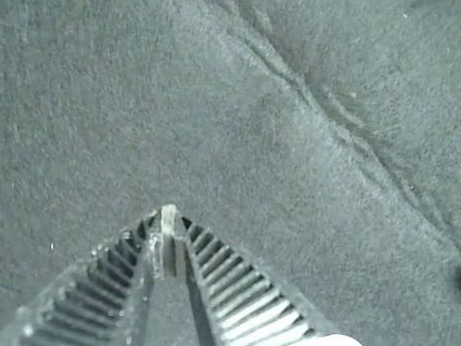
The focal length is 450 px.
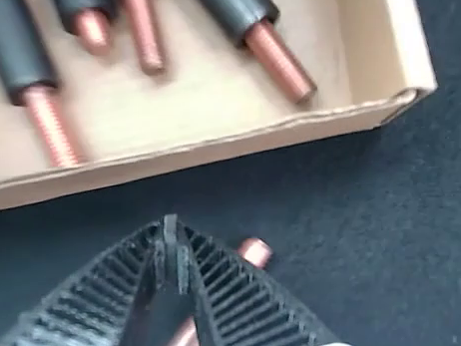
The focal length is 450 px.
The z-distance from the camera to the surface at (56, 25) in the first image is 17.3 cm.
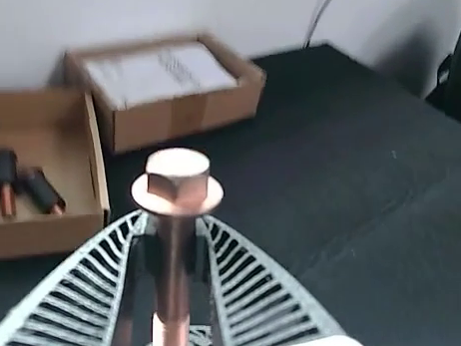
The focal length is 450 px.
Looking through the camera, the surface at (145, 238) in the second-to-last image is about 11.9 cm away.
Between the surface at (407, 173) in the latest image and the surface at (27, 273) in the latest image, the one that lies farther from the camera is the surface at (407, 173) in the latest image.
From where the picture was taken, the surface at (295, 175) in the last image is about 48.7 cm away.
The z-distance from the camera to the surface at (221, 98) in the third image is 51.8 cm.
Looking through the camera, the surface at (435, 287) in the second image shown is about 14.0 cm away.
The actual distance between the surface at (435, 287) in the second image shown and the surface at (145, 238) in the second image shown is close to 8.8 cm.
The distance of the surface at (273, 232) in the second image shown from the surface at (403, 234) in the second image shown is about 3.9 cm.
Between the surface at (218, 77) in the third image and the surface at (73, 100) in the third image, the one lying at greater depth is the surface at (218, 77) in the third image.
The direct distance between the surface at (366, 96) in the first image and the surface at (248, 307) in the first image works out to 13.1 cm.
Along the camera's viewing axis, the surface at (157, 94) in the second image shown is 15.1 cm out.
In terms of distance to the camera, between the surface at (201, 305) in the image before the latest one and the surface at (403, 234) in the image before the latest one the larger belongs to the surface at (403, 234) in the image before the latest one.
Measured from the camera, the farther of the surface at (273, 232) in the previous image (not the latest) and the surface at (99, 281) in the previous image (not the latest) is the surface at (273, 232) in the previous image (not the latest).
